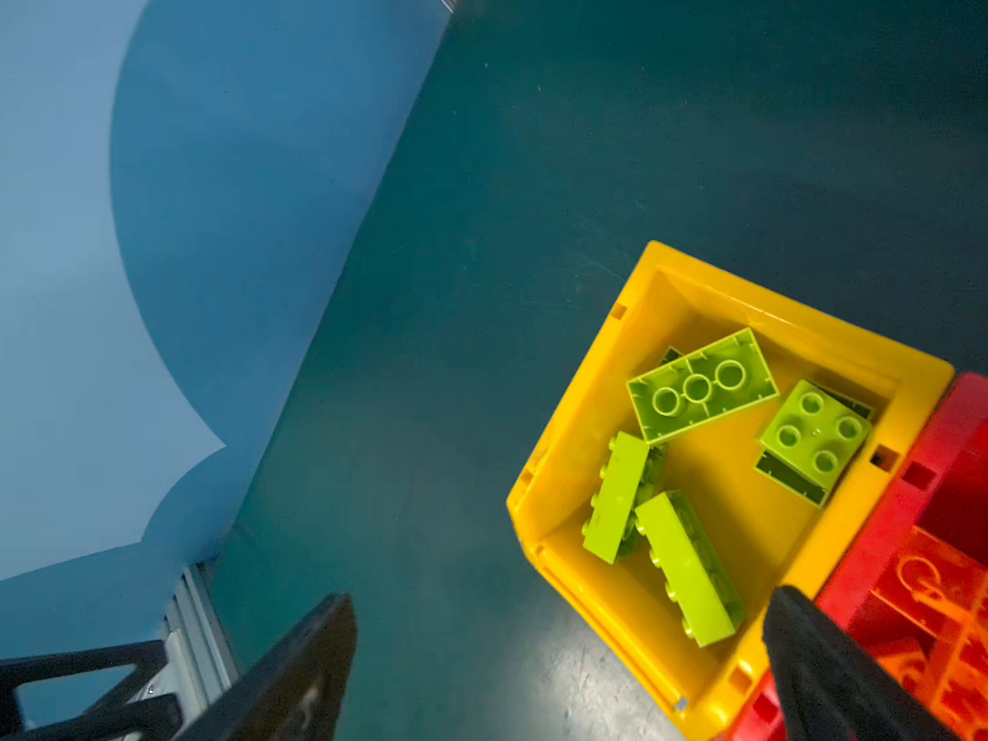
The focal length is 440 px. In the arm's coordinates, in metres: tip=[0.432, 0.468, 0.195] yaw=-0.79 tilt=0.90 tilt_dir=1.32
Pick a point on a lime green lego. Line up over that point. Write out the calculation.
Lime green lego: pixel (699, 586)
Where the gripper would land: (708, 544)
Offset right in the image ≈ -0.002 m
Offset up in the image ≈ -0.016 m
Image right, in the arm's axes = (cos(yaw), sin(yaw)) = (cos(-0.79), sin(-0.79)) = (0.704, -0.710)
Image up, in the arm's axes = (-sin(yaw), cos(yaw)) = (0.710, 0.704)
Move = offset right × image right + offset up × image up = -0.002 × (0.704, -0.710) + (-0.016) × (0.710, 0.704) = (-0.013, -0.010) m
Target = tip + move = (0.432, 0.468) + (-0.013, -0.010) = (0.419, 0.458) m
Length of the move = √((-0.013)² + (-0.010)²) = 0.016 m
Lined up to begin with (within 0.02 m)? 0.016 < 0.02, so yes
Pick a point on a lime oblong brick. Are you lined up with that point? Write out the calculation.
Lime oblong brick: pixel (629, 474)
Where the gripper would land: (708, 544)
Offset right in the image ≈ -0.033 m
Offset up in the image ≈ 0.033 m
Image right, in the arm's axes = (cos(yaw), sin(yaw)) = (cos(-0.79), sin(-0.79)) = (0.704, -0.710)
Image up, in the arm's axes = (-sin(yaw), cos(yaw)) = (0.710, 0.704)
Move = offset right × image right + offset up × image up = -0.033 × (0.704, -0.710) + 0.033 × (0.710, 0.704) = (0.000, 0.047) m
Target = tip + move = (0.432, 0.468) + (0.000, 0.047) = (0.432, 0.515) m
Length of the move = √(0.000² + 0.047²) = 0.047 m
Lined up (within 0.02 m)? 0.047 ≥ 0.02, so no
